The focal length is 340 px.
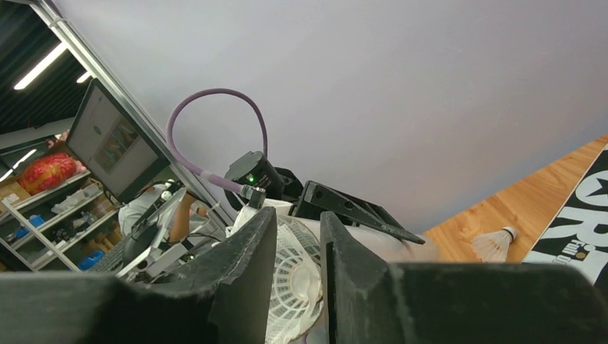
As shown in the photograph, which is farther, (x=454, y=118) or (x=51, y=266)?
(x=51, y=266)

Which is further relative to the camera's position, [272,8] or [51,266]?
[51,266]

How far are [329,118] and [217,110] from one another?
25.7 cm

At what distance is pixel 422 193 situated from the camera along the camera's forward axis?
795 mm

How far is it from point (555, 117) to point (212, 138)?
771 mm

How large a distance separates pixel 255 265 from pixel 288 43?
2.237ft

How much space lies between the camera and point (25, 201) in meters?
3.585

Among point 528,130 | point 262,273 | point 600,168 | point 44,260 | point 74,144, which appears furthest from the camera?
point 44,260

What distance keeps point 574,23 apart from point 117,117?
0.927 meters

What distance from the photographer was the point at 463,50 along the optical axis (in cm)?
69.0

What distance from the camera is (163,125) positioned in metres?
0.792

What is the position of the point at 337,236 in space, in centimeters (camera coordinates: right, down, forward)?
(1.1, 2.0, 10.3)

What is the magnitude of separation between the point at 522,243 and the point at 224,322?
667mm

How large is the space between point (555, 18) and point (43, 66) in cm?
396.1

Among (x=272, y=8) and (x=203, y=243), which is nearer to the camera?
(x=272, y=8)

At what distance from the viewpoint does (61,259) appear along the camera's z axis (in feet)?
11.757

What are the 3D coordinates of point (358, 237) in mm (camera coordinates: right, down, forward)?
(48, 57, 289)

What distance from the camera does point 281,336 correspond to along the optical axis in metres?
0.170

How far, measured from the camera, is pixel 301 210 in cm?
33.8

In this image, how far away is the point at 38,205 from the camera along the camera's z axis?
371.7 cm

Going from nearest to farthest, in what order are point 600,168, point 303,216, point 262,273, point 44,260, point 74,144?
point 262,273 < point 303,216 < point 600,168 < point 74,144 < point 44,260

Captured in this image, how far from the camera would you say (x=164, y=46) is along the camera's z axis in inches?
28.86

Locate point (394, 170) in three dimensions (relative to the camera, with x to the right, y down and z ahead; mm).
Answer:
(214, -3, 783)
